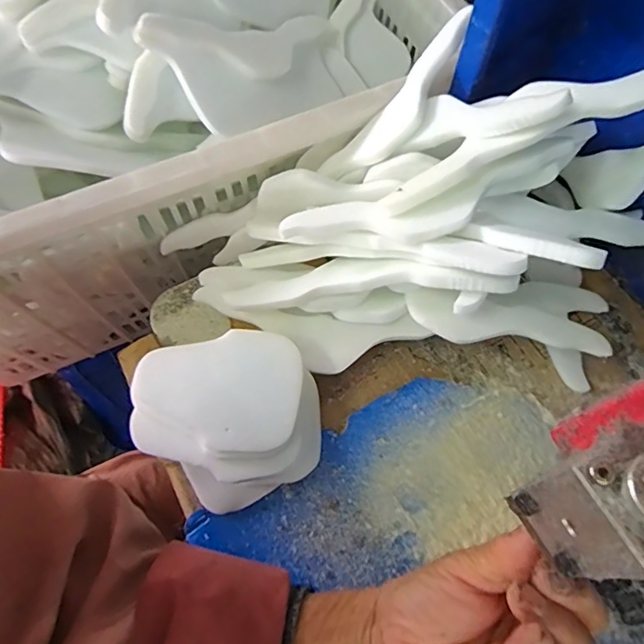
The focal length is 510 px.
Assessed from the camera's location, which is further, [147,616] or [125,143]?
[125,143]

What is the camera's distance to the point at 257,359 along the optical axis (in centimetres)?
43.2

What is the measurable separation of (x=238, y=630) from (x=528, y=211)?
41.4cm

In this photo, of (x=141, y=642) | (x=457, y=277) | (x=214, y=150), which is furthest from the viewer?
(x=214, y=150)

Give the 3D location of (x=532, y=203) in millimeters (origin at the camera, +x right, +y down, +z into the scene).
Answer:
(200, -113, 485)

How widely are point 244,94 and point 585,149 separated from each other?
0.354 m

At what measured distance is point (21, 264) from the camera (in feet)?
1.738

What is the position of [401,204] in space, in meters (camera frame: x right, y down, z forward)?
(0.066, -0.099, 0.422)

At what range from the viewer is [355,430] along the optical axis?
1.560 feet

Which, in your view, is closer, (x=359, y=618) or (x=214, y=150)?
(x=359, y=618)

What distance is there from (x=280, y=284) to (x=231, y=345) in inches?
3.24

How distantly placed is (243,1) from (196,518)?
0.556m

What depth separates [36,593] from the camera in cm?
28.0

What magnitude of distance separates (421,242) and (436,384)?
0.479ft

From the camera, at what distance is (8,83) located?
0.506 meters

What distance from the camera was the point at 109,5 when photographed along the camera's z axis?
467mm

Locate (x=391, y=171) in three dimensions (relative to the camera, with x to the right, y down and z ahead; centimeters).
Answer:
(6.5, -14.2, 47.1)

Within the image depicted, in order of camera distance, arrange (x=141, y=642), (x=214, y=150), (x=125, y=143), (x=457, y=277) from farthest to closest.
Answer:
1. (x=125, y=143)
2. (x=214, y=150)
3. (x=457, y=277)
4. (x=141, y=642)

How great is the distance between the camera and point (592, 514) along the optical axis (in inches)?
6.42

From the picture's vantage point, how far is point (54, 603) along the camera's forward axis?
0.924ft

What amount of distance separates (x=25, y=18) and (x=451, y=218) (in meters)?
0.490

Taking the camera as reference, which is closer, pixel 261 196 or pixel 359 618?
pixel 359 618

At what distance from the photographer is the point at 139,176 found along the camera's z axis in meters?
0.457
